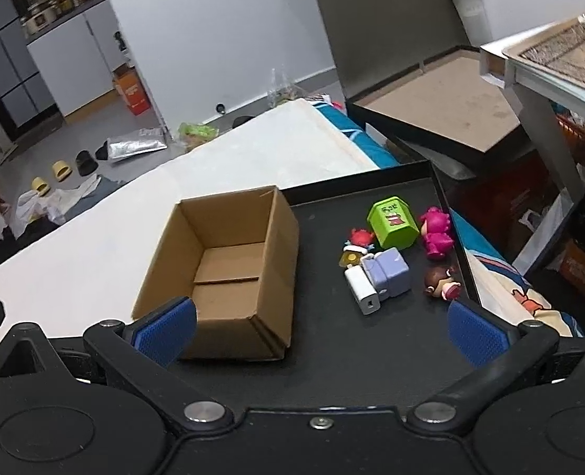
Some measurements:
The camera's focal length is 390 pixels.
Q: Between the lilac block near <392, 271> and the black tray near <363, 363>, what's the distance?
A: 0.111 meters
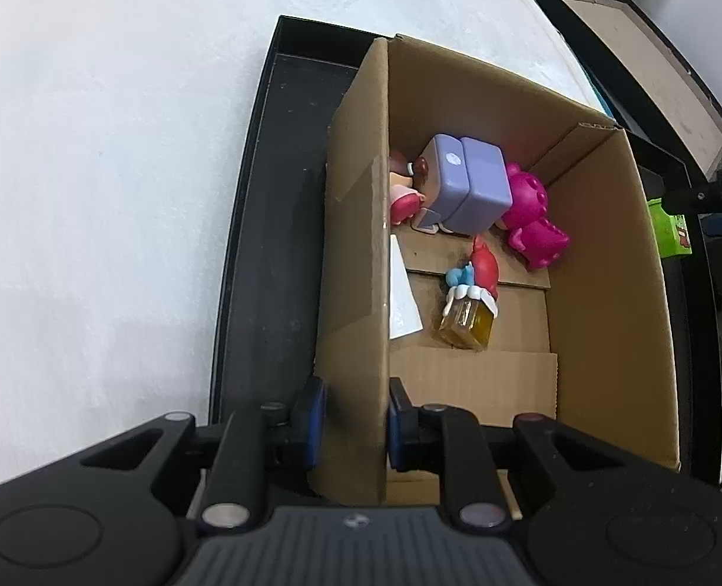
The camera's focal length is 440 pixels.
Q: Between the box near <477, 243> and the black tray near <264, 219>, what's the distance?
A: 0.124 meters
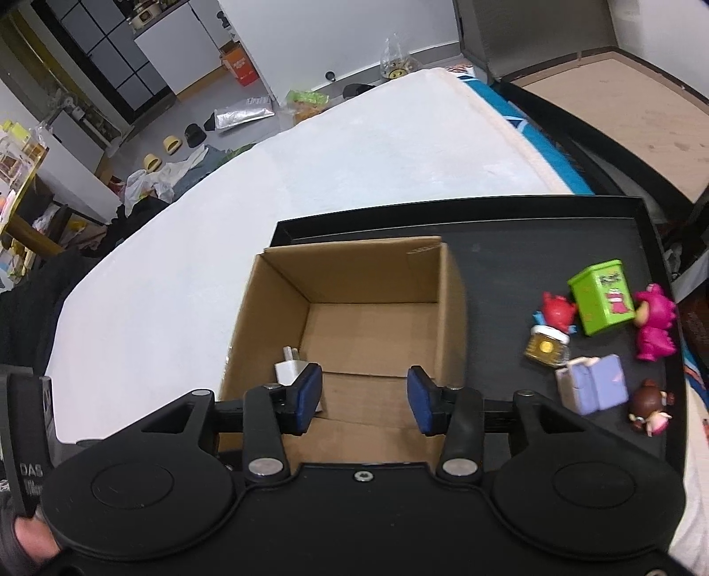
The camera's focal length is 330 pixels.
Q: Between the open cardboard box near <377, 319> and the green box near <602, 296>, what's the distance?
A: 0.208 meters
